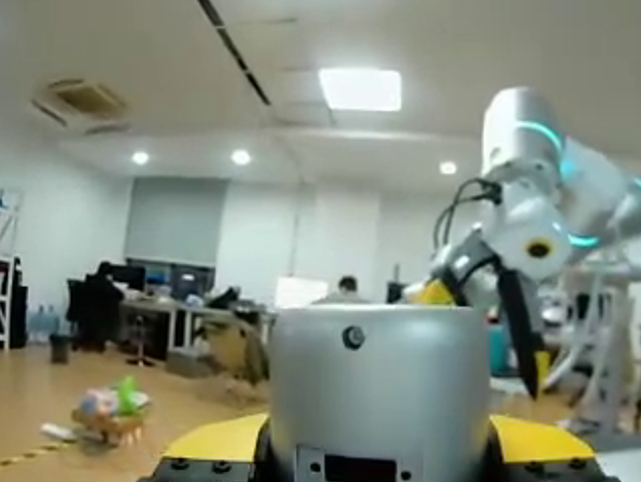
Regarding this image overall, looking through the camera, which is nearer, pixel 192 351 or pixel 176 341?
pixel 192 351

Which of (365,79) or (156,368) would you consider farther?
(156,368)

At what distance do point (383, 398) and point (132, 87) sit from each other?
13.232 feet

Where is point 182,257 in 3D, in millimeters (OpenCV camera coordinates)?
(-1771, 205, 5271)

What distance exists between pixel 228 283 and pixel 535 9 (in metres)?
4.32

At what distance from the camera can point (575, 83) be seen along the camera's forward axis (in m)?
2.55

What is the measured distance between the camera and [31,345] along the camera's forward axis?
4.01 m

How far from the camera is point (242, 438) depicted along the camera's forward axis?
9.1 centimetres

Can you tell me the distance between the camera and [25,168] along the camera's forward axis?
4.03m

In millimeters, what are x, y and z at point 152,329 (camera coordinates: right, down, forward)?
(-2122, 1087, 4973)

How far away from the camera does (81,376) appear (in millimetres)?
3412

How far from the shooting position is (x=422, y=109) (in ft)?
11.34

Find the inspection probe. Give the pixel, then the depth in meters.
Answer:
(379,426), 0.073 meters

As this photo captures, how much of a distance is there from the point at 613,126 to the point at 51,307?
6.28 m

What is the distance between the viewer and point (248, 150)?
15.154ft

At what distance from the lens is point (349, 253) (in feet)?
16.11

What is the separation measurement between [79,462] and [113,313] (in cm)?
349.0
